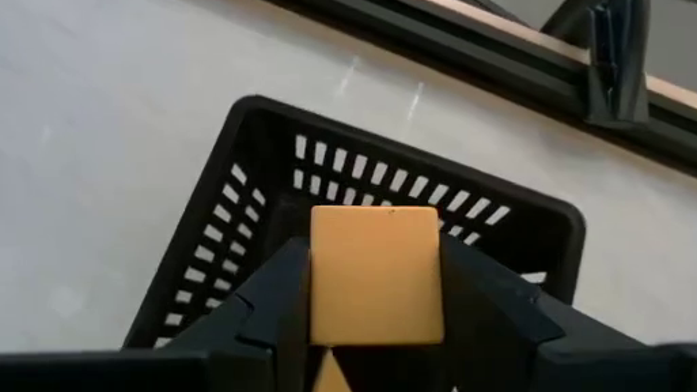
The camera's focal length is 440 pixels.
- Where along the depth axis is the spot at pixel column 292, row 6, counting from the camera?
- 0.231m
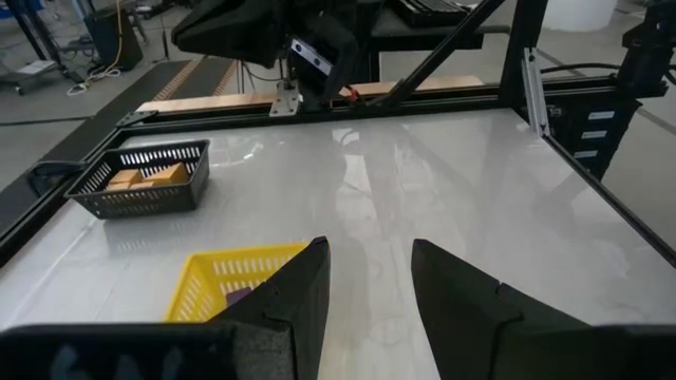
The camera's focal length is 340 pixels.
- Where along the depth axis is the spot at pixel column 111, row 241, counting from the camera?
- 0.447m
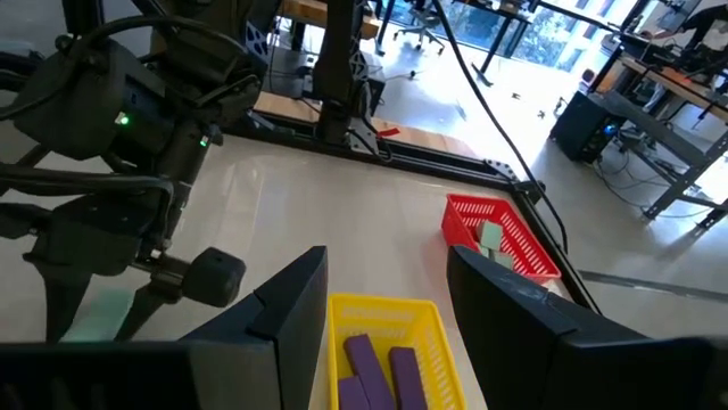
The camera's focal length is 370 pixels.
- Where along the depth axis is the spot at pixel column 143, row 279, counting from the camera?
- 0.360m
